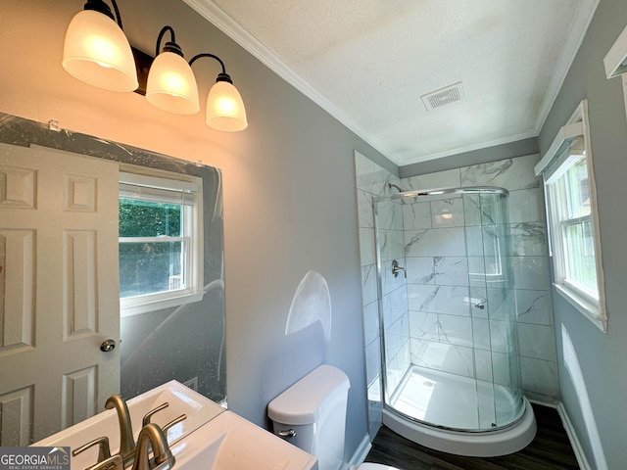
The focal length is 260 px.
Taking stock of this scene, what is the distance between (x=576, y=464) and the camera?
1.71 metres

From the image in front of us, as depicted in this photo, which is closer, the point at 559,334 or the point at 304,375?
the point at 304,375

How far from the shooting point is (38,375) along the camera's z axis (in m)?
0.62

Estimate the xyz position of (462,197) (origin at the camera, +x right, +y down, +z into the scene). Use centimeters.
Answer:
(144, -36, 251)

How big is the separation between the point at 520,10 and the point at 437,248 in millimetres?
2033

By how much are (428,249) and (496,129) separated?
49.9 inches

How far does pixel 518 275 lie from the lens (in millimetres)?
2461

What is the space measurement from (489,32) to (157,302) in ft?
6.03

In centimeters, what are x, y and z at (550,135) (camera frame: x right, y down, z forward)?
(179, -75, 196)

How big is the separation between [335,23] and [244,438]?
1.62 metres

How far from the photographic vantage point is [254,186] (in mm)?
1189

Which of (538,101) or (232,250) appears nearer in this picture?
(232,250)

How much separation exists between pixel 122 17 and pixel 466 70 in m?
1.67

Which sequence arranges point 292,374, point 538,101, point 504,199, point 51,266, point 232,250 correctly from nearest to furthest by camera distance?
point 51,266
point 232,250
point 292,374
point 538,101
point 504,199

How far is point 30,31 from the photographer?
0.64 meters

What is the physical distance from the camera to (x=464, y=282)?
259 cm

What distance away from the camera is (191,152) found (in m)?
0.96

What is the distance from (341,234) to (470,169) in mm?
1839

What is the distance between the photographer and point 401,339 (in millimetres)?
2676

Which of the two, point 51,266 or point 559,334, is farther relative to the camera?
point 559,334

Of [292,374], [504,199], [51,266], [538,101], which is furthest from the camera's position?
[504,199]

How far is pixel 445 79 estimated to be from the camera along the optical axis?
158 centimetres

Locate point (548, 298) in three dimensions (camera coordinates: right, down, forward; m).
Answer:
(2.11, 0.57, 2.34)
